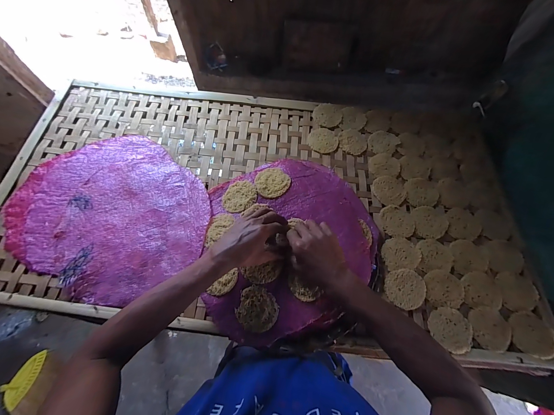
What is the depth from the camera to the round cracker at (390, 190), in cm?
59.2
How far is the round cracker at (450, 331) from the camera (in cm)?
46.4
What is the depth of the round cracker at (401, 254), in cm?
52.6
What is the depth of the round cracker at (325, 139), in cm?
64.8
